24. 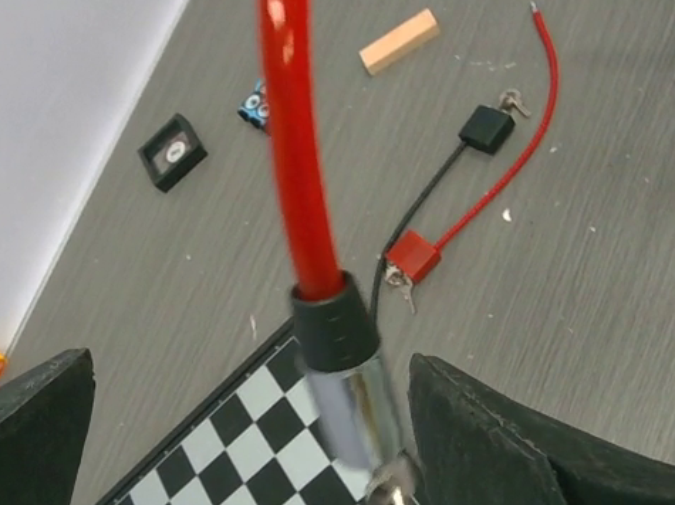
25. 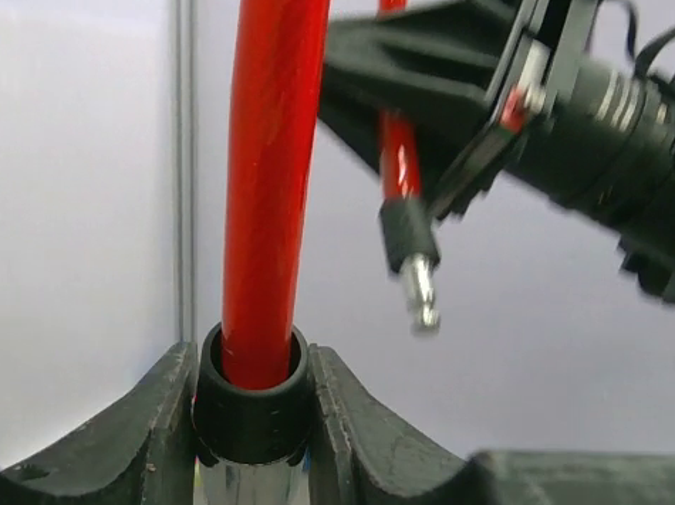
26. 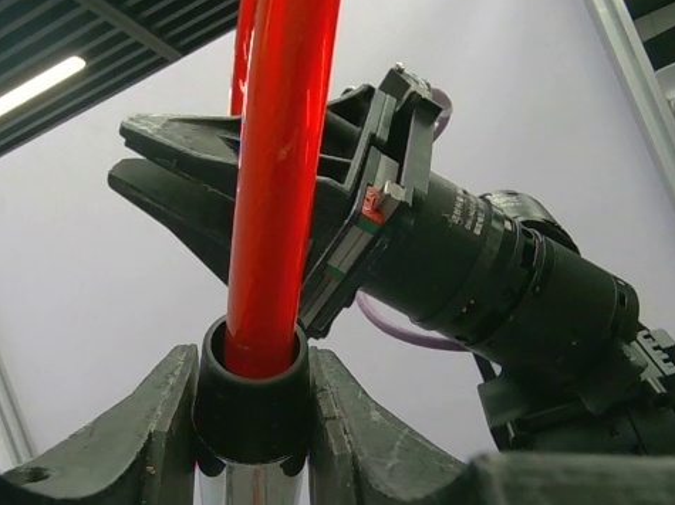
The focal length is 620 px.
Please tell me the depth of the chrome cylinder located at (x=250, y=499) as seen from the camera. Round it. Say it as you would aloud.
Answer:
Twelve centimetres.
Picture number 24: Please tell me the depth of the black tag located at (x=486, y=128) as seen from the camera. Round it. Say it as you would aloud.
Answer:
Fifty-two centimetres.
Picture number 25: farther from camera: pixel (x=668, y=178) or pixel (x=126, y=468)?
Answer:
Pixel (x=668, y=178).
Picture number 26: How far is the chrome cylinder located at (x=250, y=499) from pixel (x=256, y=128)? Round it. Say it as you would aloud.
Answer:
Seven centimetres.
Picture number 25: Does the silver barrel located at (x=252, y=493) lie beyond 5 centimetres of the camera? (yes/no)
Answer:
Yes.
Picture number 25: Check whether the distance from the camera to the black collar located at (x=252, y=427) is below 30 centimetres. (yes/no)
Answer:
Yes.
